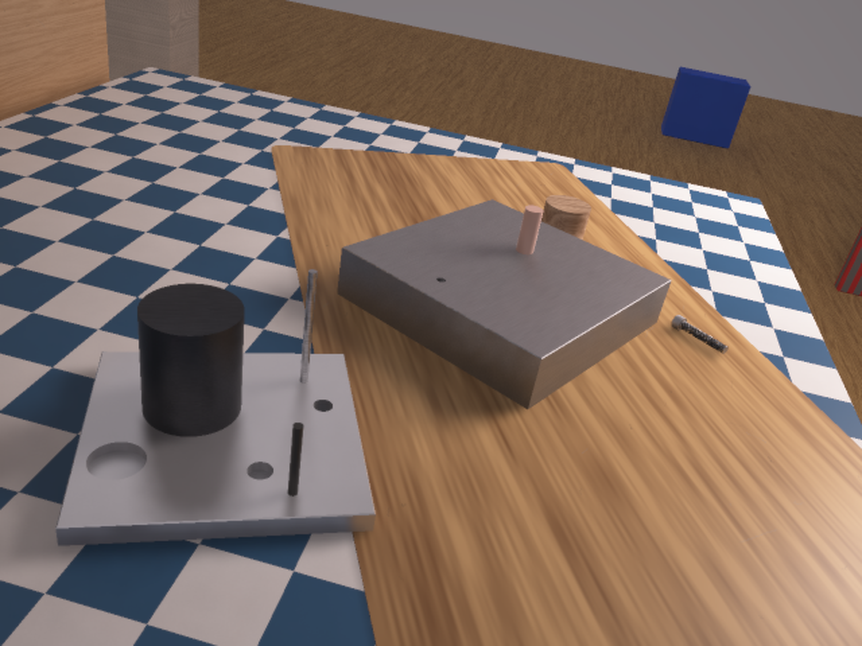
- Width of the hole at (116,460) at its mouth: 24 millimetres
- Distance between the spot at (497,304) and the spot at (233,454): 175 millimetres
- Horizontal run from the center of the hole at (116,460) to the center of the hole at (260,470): 59 millimetres
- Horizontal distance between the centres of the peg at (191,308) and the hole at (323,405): 60 millimetres
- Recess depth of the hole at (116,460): 5 millimetres
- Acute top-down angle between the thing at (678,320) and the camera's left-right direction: 52°
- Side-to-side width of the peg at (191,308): 44 millimetres
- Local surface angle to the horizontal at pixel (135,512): 0°
